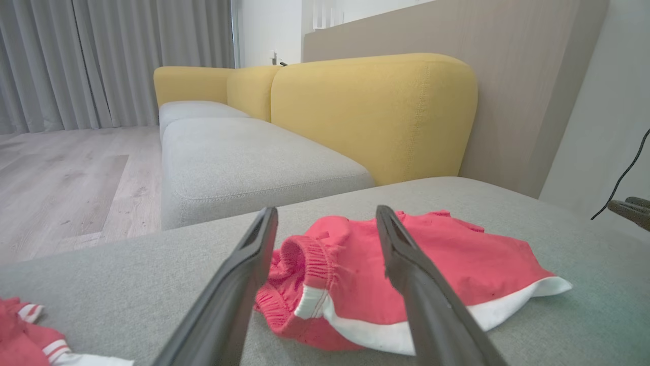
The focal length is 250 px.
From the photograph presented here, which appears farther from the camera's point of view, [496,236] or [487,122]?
[487,122]

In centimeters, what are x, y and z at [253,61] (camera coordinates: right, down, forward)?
(-75.0, -138.4, 256.3)

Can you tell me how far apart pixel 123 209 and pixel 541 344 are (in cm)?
142.2

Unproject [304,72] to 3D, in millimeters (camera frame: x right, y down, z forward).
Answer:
(-99, -585, 1184)

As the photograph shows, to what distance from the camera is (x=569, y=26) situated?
0.59 metres

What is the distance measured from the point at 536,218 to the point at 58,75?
3.83 metres

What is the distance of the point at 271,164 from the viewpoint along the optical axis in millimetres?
669

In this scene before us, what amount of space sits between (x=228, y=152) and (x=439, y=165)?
0.66m

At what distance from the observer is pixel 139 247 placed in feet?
0.97

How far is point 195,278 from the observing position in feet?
0.80

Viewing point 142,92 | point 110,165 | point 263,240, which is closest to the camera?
point 263,240

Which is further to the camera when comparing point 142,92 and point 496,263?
point 142,92

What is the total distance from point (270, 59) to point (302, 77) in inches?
49.67

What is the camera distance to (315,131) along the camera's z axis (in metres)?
1.13

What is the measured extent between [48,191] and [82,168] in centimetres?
39.9

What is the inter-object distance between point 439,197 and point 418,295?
0.45 metres

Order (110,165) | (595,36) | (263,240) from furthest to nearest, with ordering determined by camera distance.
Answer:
(110,165) → (595,36) → (263,240)

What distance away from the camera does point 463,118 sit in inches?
30.62

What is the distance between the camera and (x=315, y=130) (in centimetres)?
112.7

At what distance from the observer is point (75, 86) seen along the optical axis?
2.44m

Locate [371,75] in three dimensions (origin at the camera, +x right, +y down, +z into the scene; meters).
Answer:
(0.153, -0.389, 0.812)

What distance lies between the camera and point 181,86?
2383 mm
